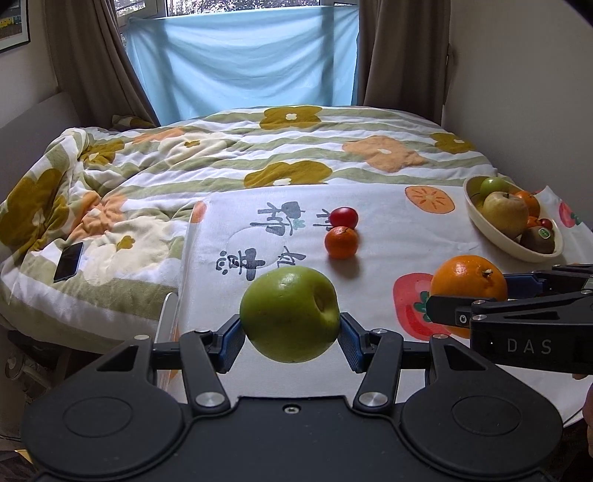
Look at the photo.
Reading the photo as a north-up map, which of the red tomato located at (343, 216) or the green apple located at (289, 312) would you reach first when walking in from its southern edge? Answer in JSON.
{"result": "the green apple"}
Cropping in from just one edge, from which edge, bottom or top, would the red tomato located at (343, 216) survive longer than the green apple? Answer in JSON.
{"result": "bottom"}
